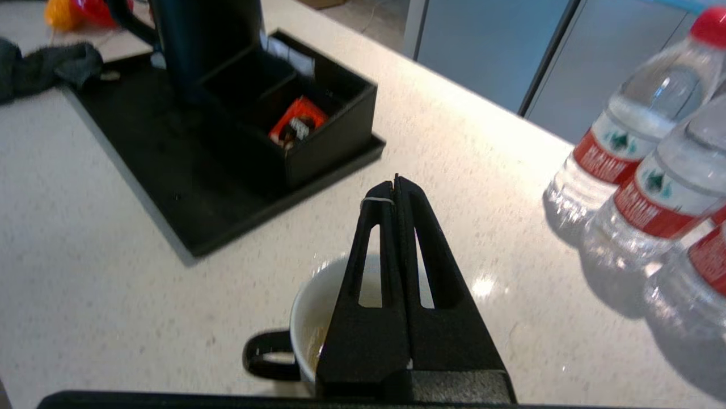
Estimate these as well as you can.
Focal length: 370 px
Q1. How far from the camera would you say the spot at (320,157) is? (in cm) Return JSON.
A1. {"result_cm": 36.6}

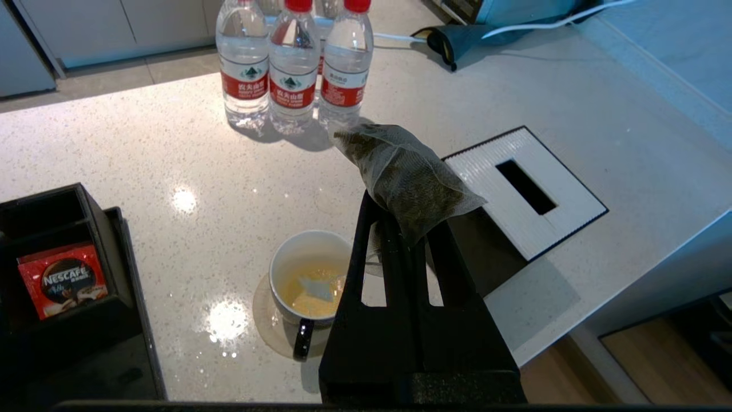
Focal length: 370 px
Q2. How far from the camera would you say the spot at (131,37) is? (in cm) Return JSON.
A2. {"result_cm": 142.1}

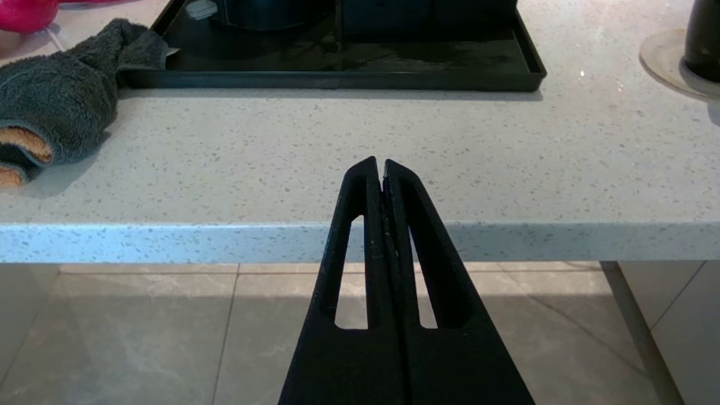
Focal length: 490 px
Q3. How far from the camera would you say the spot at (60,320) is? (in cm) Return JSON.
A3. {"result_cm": 136.5}

